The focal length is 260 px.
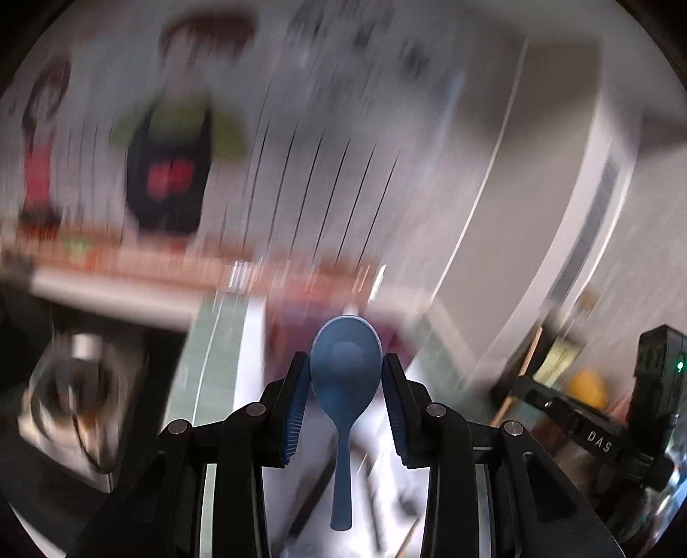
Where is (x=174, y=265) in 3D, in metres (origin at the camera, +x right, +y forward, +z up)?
(-0.301, 0.398, 0.044)

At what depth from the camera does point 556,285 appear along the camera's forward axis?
12.73 inches

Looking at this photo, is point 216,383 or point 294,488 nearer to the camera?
point 294,488

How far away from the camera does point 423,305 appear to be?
1.807ft

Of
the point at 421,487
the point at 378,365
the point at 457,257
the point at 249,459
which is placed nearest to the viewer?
the point at 249,459

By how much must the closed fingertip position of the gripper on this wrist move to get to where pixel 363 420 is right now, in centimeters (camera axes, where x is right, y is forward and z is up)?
(2.6, 20.3, -14.5)

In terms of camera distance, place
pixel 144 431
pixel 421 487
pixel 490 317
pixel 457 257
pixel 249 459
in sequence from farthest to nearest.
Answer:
1. pixel 457 257
2. pixel 490 317
3. pixel 421 487
4. pixel 144 431
5. pixel 249 459

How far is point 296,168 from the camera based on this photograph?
0.36 m

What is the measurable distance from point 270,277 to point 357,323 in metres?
0.35

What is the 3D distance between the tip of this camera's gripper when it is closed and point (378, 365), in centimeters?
2.0

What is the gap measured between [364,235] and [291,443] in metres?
0.40

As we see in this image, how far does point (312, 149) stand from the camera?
1.139 ft

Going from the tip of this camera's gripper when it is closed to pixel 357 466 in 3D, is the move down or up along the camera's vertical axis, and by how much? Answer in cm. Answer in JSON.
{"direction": "down", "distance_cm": 18.0}

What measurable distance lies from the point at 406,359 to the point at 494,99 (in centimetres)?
47.1

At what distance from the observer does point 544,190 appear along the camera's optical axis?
0.29 meters

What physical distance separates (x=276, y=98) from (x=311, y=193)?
0.531 feet

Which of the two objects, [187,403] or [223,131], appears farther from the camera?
[223,131]

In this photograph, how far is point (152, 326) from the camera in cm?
33.9

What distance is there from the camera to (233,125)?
0.30m

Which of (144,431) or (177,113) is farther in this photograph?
(177,113)

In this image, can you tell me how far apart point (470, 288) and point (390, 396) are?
0.41 m

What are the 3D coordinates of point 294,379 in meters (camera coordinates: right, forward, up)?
(-0.019, 0.096, -0.034)

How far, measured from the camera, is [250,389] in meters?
0.32

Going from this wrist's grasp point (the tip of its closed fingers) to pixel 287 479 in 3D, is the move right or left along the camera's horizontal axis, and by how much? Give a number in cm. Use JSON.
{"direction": "left", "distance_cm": 6.4}

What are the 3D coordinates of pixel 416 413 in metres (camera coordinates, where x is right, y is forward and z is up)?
(0.023, 0.077, -0.040)

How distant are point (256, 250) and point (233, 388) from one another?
0.23 metres

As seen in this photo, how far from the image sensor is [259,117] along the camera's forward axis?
11.99 inches
